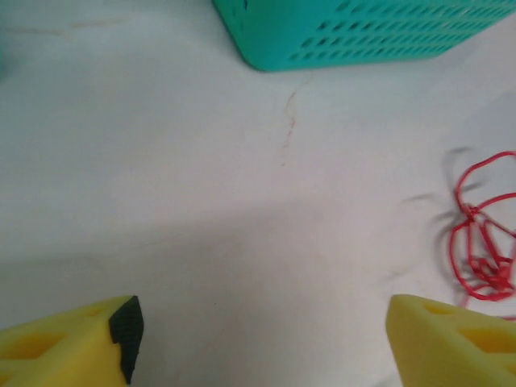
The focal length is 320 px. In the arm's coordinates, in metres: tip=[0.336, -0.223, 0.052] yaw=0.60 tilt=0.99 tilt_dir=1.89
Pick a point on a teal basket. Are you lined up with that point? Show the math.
Teal basket: pixel (278, 34)
Where the gripper would land, going straight down: (227, 323)
Gap right in the image ≈ 0.009 m
Gap up in the image ≈ 0.128 m
Image right, in the arm's axes = (cos(yaw), sin(yaw)) = (cos(0.60), sin(0.60)) = (0.825, 0.565)
Image up, in the arm's axes = (-sin(yaw), cos(yaw)) = (-0.565, 0.825)
Move = gap right · image right + gap up · image up = 0.009 · (0.825, 0.565) + 0.128 · (-0.565, 0.825) = (-0.065, 0.111) m
Goal = tip + move = (0.336, -0.223) + (-0.065, 0.111) = (0.271, -0.112) m
Distance to move = √((-0.065)² + 0.111²) = 0.129 m
Lined up (within 0.02 m)? 0.129 ≥ 0.02, so no
